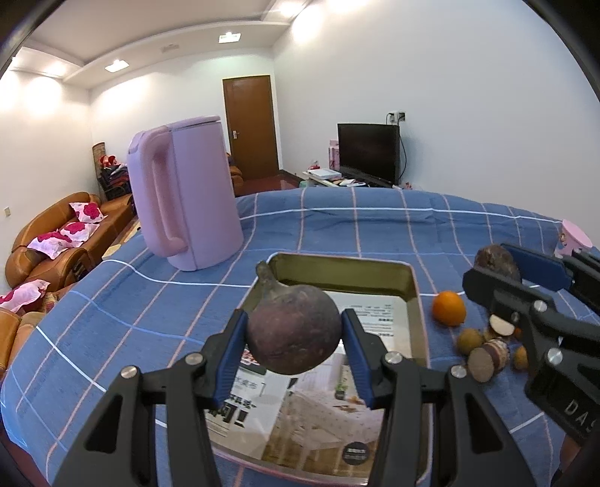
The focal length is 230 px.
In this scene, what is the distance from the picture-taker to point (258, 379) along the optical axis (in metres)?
0.166

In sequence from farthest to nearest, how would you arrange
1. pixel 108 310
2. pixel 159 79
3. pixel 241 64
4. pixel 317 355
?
pixel 241 64, pixel 159 79, pixel 108 310, pixel 317 355

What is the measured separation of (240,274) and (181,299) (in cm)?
8.7

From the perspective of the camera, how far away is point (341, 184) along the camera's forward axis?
182.2 centimetres

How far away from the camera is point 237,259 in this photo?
339 millimetres

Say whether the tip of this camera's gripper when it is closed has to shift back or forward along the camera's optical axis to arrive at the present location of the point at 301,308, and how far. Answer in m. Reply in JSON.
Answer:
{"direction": "back", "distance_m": 0.033}

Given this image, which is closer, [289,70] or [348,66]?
[348,66]

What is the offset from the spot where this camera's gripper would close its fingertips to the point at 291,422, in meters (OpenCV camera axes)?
(-0.001, 0.085, 0.004)

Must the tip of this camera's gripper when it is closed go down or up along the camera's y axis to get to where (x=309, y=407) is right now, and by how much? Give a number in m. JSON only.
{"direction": "down", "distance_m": 0.078}

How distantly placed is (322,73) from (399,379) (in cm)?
290.1

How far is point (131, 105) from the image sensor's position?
2589 mm

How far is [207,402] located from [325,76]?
2.843 m

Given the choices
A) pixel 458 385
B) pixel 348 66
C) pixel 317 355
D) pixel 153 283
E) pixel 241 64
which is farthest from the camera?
pixel 241 64

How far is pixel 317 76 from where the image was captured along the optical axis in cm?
211.2

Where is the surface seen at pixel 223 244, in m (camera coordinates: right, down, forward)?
(-0.105, -0.017, 0.334)

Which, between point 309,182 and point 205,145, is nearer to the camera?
point 205,145

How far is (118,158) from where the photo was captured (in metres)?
2.920

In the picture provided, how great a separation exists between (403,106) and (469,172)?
0.699m

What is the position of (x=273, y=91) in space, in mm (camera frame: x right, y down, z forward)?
(-375, -3050, 3428)

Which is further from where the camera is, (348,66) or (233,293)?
(348,66)

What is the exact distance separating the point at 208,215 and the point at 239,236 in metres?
0.079

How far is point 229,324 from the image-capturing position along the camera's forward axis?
0.100m

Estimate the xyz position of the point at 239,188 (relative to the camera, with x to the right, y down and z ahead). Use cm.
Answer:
(-76.9, -96.0, 307.9)

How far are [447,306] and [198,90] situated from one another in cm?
442.3

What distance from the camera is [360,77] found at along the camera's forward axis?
4.960 ft

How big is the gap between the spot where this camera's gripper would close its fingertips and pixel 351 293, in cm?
13.3

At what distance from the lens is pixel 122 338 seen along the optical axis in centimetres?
19.8
